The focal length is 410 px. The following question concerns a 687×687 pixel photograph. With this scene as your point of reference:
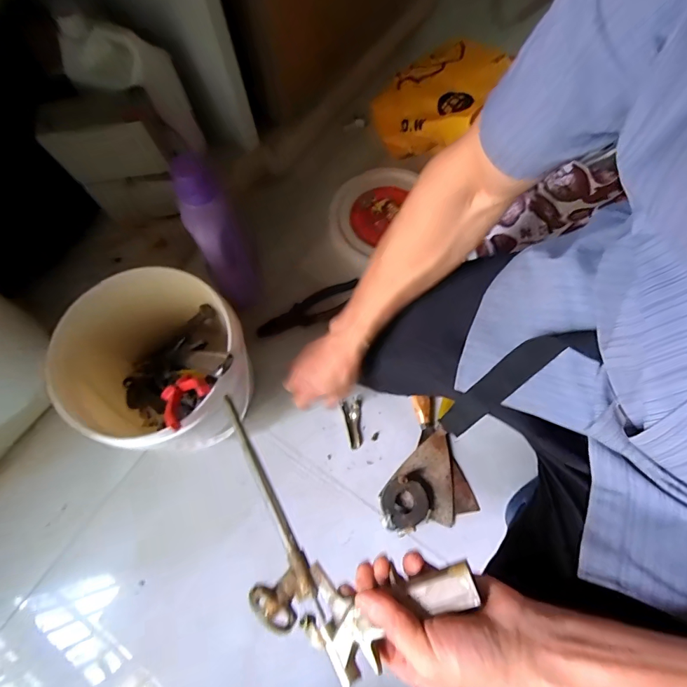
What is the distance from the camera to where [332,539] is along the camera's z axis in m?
0.610

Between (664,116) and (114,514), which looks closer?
(664,116)

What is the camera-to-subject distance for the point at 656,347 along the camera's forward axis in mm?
255

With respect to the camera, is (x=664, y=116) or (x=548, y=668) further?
(x=548, y=668)

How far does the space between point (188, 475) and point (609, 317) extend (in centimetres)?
58.2

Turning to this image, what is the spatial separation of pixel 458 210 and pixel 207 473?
20.25 inches

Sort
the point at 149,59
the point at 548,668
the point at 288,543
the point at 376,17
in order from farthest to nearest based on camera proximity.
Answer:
the point at 376,17 > the point at 149,59 > the point at 288,543 > the point at 548,668

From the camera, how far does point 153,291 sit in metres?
0.556

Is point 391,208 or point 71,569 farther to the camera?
point 391,208

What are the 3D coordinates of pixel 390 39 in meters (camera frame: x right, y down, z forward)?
(0.095, -0.619, 0.828)

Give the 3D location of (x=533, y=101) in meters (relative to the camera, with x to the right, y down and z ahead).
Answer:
(0.122, -0.156, 0.262)

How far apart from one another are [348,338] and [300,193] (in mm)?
373

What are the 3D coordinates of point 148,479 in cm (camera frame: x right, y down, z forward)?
(-29.5, 20.5, 61.3)

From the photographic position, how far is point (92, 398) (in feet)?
1.882

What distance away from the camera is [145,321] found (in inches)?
23.34

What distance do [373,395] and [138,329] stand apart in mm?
377

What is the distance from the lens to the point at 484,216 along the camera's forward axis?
380 mm

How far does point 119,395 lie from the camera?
621 millimetres

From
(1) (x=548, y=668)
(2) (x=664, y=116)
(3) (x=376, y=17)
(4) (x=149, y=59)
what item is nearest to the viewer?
(2) (x=664, y=116)

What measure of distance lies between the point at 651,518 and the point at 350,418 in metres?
0.413

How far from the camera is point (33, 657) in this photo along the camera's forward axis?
0.573m

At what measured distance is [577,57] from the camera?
0.754ft

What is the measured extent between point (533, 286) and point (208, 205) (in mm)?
414
